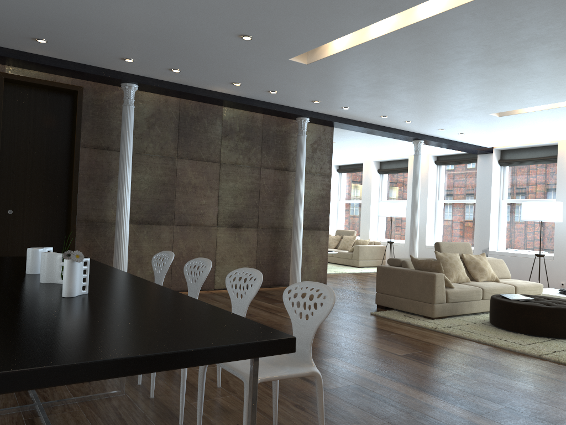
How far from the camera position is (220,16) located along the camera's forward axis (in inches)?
177

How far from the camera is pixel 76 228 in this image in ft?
21.5

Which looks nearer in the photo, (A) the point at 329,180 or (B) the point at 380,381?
(B) the point at 380,381

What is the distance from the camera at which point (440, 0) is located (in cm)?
422

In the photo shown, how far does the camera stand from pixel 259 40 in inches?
199

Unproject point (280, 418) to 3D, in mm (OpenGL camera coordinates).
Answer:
(-15, -1206, -2872)

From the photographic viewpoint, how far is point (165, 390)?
3.24 metres

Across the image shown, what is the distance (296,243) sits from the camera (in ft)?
27.1

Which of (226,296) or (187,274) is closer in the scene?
(187,274)

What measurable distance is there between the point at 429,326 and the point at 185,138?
435 cm

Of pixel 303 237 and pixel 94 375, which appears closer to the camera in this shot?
pixel 94 375

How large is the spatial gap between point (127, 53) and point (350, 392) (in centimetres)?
446

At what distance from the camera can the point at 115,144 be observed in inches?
268

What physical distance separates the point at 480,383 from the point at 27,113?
6.11 m

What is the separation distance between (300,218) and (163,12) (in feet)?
14.7

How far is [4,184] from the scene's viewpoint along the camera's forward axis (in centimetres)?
626

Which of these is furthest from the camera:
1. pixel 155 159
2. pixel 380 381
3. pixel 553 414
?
pixel 155 159

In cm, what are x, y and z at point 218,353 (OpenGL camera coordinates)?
(-22, -47, -164)

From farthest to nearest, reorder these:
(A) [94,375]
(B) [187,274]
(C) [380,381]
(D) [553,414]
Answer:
(B) [187,274] > (C) [380,381] > (D) [553,414] > (A) [94,375]

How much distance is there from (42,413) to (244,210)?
214 inches

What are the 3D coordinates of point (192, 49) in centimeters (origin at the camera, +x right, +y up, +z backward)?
(-101, 180, -543)

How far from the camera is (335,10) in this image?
168 inches

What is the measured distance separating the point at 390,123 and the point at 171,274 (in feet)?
15.4
